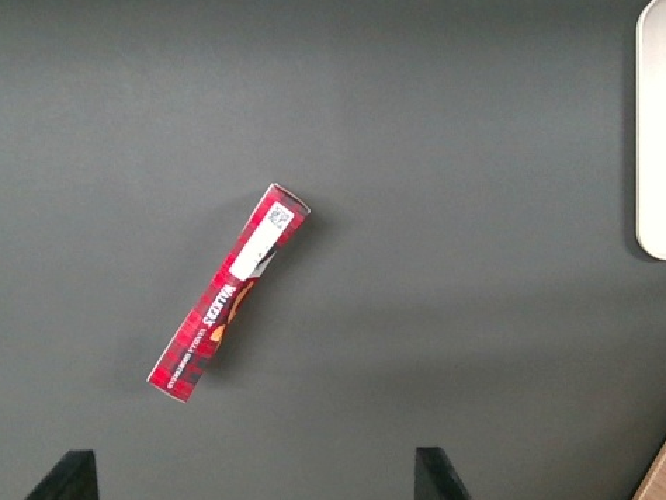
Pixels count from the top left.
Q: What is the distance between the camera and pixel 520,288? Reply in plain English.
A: It's 58.9 cm away.
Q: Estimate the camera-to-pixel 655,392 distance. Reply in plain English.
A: The depth is 61.3 cm.
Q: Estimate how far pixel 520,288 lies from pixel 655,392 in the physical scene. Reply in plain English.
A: Estimated: 19.4 cm.
